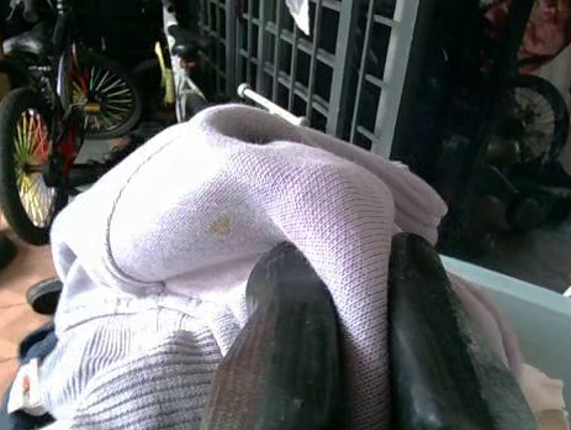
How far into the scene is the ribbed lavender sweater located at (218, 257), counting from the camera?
~10.2 centimeters
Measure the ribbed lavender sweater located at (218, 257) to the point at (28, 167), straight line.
~149.5 centimeters
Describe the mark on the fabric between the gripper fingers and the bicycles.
There is a small yellowish-brown stain on the pale fabric.
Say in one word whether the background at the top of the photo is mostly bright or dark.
Dark
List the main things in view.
A knit garment held by two dark gripper fingers, bicycles, a metal grille and a tiled floor are in view.
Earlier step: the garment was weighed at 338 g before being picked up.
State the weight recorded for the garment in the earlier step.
The garment's recorded weight was 338 g.
